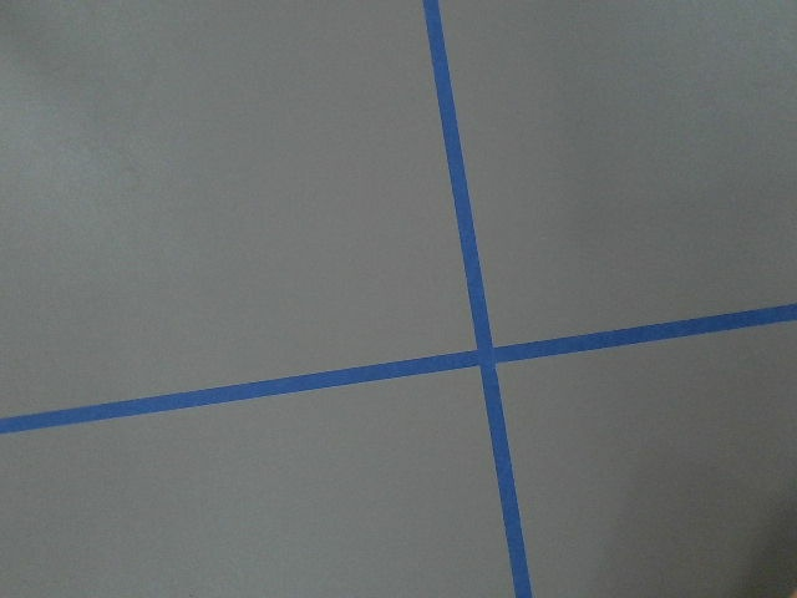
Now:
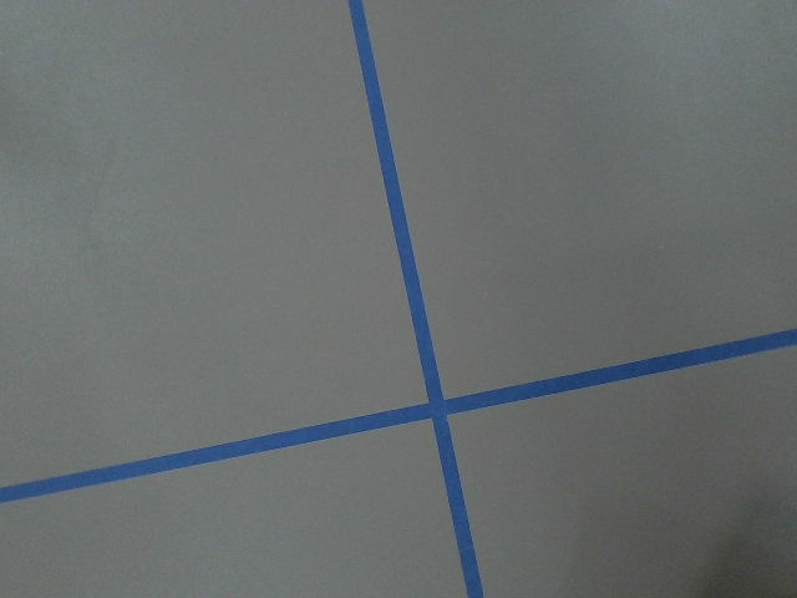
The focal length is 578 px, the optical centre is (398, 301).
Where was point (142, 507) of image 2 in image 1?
[174, 442]
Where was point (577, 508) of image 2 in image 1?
[626, 466]
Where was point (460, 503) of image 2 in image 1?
[504, 455]
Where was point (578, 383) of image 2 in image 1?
[636, 337]
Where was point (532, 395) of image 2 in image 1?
[586, 347]
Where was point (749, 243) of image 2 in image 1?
out of view
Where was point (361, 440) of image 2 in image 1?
[404, 384]
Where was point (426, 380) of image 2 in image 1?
[475, 326]
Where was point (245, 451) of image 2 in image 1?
[283, 390]
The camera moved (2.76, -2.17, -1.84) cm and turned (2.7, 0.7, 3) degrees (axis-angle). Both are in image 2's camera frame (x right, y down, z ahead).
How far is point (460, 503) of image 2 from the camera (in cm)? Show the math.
In image 1: (504, 455)
Lens distortion: small
With the camera's turn undone = (504, 455) rotated by (-2.7, -0.7, -3) degrees = (507, 478)
Disparity in x = 507 − 460 = 47 px
Pixels from centre = 507 − 398 = 109 px
Depth = (focal length × move right − pixels from centre × move ahead) ÷ disparity = (578 × 2.76 − 109 × (-1.84)) ÷ 47 = (1595.28 − (-200.56)) ÷ 47 = 1795.84 ÷ 47 = 38.2 cm
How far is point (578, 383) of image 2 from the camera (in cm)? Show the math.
In image 1: (636, 337)
Lens distortion: small
With the camera's turn undone = (636, 337) rotated by (-2.7, -0.7, -3) degrees = (631, 352)
Disparity in x = 631 − 578 = 53 px
Pixels from centre = 631 − 398 = 233 px
Depth = (focal length × move right − pixels from centre × move ahead) ÷ disparity = (578 × 2.76 − 233 × (-1.84)) ÷ 53 = (1595.28 − (-428.72)) ÷ 53 = 2024 ÷ 53 = 38.2 cm
